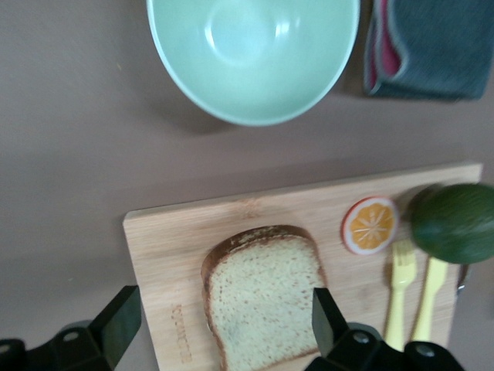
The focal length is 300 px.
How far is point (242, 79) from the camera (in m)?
0.21
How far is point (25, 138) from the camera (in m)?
0.21
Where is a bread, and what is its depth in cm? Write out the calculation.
Location: (264, 294)
Edge pixels: (205, 312), (325, 282)
Apparent size = √((325 - 205)² + (312 - 282)²) = 124 px
Real size ≈ 10.8 cm
Distance from the camera = focal length × real size / apparent size = 300 × 10.8 / 124 = 26.1 cm
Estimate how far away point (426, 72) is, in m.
0.22
